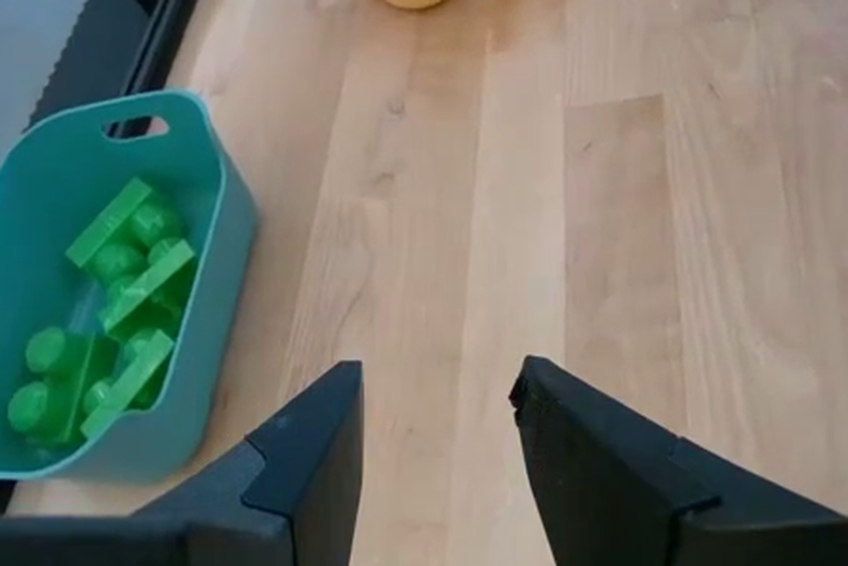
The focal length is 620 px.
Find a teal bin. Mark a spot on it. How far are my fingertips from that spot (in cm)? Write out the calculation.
Where the fingertips would meet: pixel (441, 398), depth: about 11.0 cm
Teal bin: pixel (12, 292), depth: about 34.6 cm
Forward = object depth - fingertip depth = 34.6 - 11.0 = 23.6 cm
Right of the fingertips: about -22.0 cm
Down from the fingertips: about -1.8 cm
Straight-line distance = sqrt(forward^2 + right^2 + down^2) = sqrt(23.6^2 + (-22.0)^2 + (-1.8)^2) = 32.3 cm
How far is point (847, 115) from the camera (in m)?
0.27
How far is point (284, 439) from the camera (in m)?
0.07
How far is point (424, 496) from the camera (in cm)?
26.2
